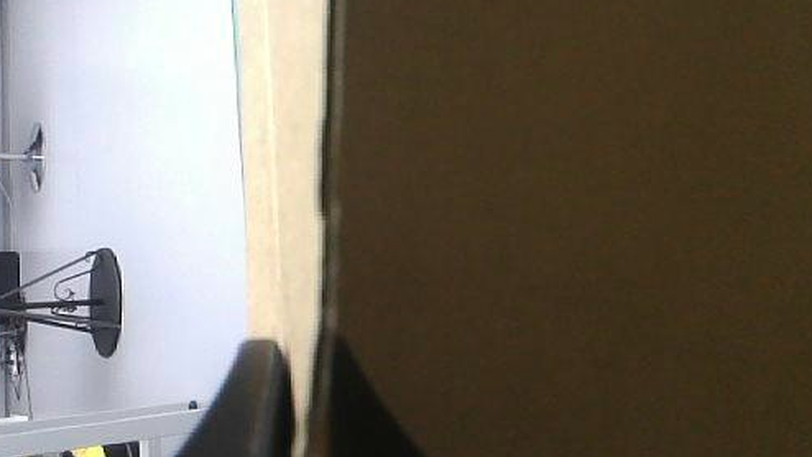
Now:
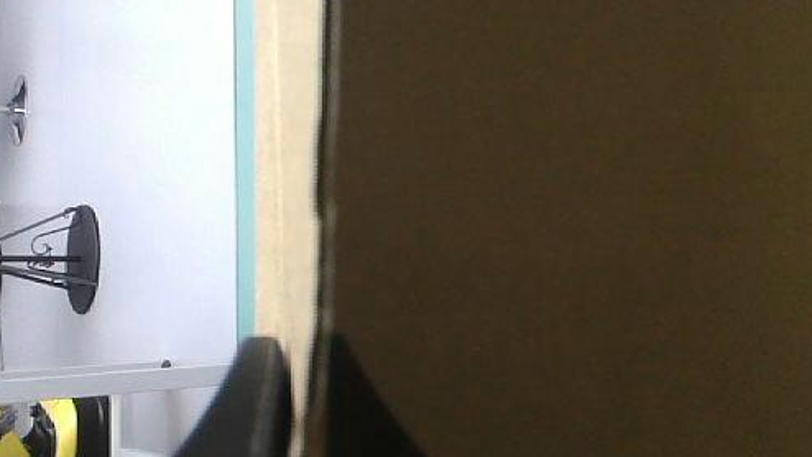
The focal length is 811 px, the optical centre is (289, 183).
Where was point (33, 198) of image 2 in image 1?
[54, 243]
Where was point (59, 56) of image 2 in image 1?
[73, 102]
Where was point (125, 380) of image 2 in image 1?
[153, 424]
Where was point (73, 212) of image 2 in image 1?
[94, 256]
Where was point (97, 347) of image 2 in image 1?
[124, 390]
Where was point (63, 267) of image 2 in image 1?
[86, 311]
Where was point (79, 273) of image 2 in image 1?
[103, 316]
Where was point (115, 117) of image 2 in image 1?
[131, 159]
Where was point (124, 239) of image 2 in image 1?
[145, 280]
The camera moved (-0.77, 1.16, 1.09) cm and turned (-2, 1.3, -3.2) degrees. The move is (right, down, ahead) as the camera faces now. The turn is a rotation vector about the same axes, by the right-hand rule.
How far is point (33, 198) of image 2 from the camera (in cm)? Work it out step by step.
Match in image 1: (54, 243)
Lens distortion: small
With the camera's turn undone = (54, 243) rotated by (2, -1.3, 3.2) degrees = (32, 201)
Parallax in y = 201 - 198 = 3 px, too small to triangulate
Estimated depth: about 353.5 cm
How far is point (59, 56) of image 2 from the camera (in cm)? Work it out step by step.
Match in image 1: (73, 102)
Lens distortion: small
With the camera's turn undone = (73, 102) rotated by (2, -1.3, 3.2) degrees = (58, 60)
Parallax in y = 60 - 56 = 4 px, too small to triangulate
Estimated depth: about 338.0 cm
